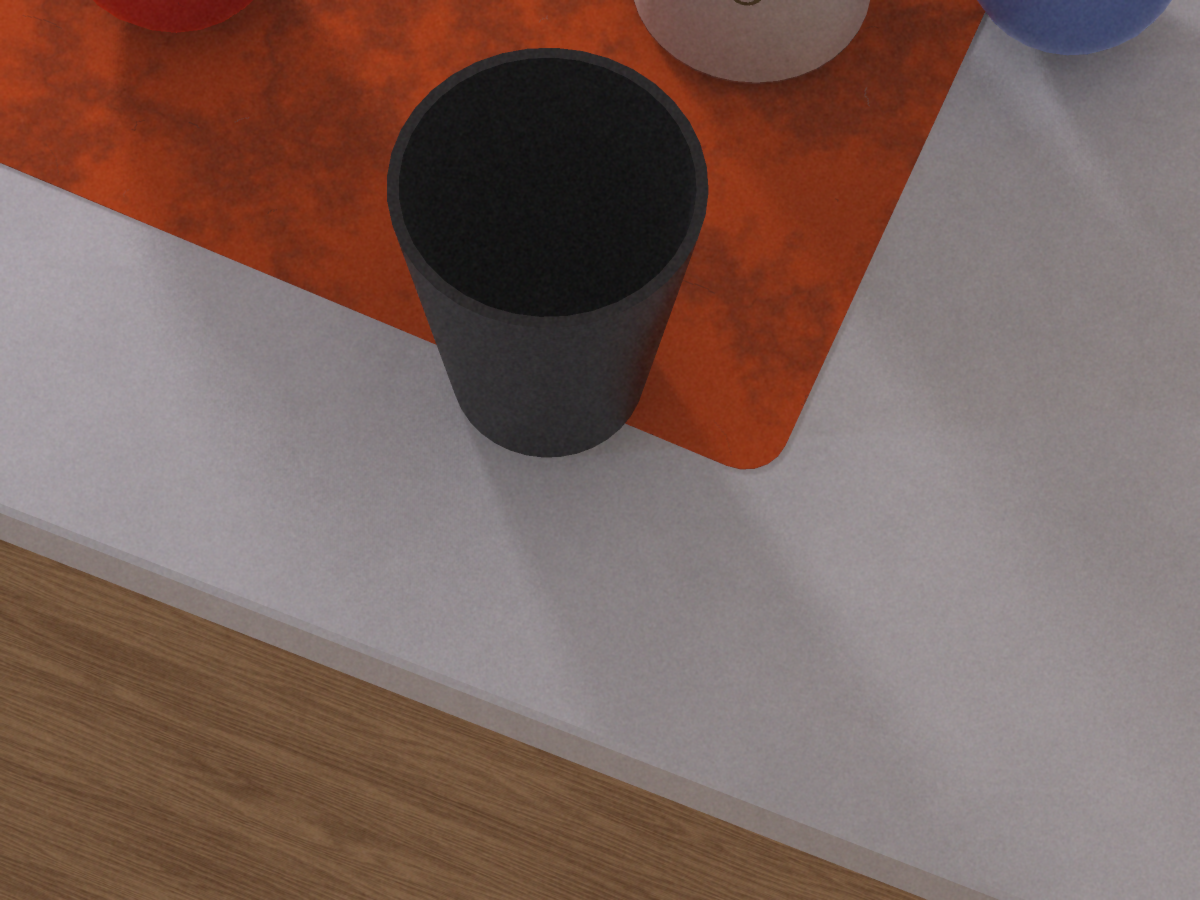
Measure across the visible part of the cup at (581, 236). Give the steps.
Physical size ≈ 7.7 cm
Endpoints: (419, 297), (708, 190)
Size in pixels = √((708 - 419)² + (297 - 190)²) = 308 px
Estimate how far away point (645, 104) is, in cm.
61.9
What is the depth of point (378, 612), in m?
0.67
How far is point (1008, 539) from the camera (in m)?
0.68
